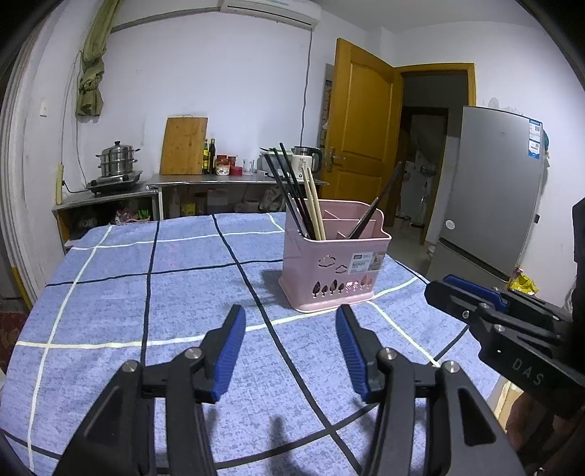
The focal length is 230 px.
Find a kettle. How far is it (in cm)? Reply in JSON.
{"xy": [303, 156], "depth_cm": 137.6}
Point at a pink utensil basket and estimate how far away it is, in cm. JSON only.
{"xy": [333, 271], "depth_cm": 30.1}
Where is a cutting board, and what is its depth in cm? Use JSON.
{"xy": [181, 157], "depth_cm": 137.4}
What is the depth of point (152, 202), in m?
1.073
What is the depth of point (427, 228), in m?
2.783
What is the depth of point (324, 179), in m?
1.606
